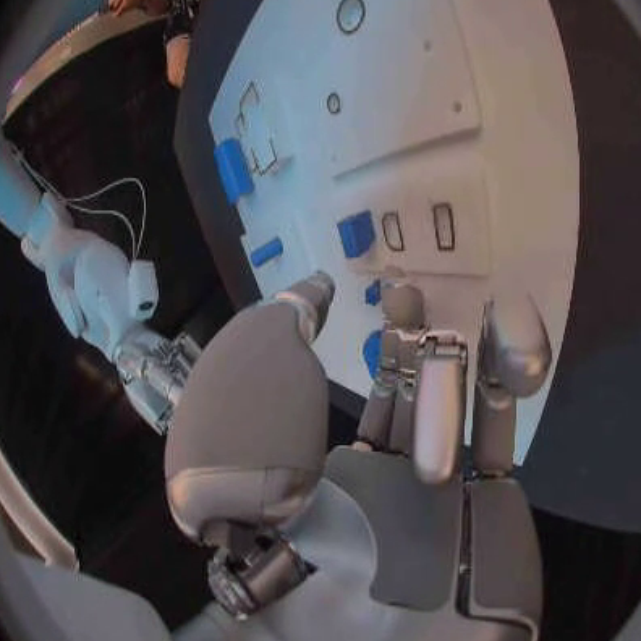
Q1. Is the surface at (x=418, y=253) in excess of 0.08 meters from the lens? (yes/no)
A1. yes

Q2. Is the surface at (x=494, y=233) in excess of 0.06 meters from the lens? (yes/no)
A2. yes

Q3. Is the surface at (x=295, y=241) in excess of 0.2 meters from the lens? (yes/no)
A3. yes

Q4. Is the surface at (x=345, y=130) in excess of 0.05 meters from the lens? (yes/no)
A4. yes

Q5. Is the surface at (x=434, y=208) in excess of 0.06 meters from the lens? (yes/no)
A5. yes

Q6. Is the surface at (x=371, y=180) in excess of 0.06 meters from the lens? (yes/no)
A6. yes

